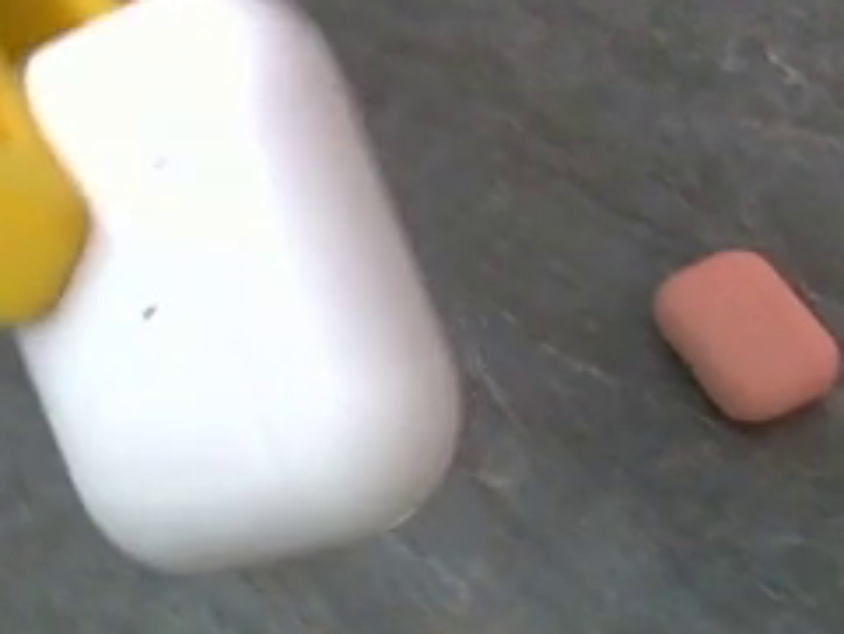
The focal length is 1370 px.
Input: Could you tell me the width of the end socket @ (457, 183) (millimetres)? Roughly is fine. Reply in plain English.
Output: I can't spot any end socket.
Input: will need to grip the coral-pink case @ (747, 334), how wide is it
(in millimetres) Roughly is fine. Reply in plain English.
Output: In reality, the coral-pink case @ (747, 334) is 60 millimetres wide.
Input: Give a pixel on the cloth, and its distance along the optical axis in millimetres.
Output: This photo doesn't show any cloth.
